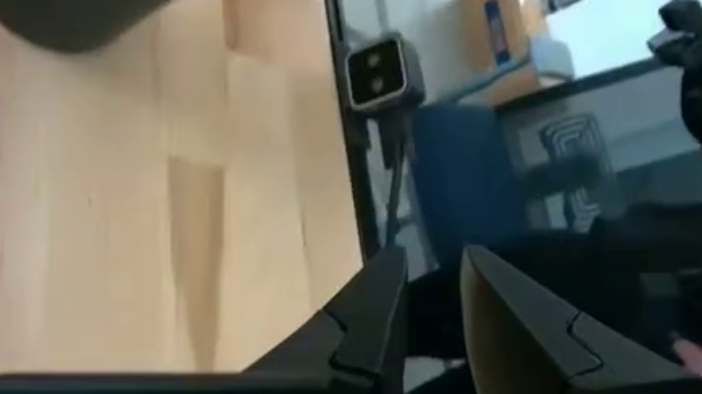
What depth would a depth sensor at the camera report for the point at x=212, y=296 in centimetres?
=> 24.7
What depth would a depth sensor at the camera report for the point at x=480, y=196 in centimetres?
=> 127.3
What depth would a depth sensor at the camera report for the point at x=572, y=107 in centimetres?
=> 138.8
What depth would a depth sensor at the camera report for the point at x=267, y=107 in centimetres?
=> 31.0
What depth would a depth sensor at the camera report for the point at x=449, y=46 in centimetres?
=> 281.0
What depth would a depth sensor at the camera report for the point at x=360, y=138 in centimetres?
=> 37.2
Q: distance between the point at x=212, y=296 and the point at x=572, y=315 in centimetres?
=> 20.0
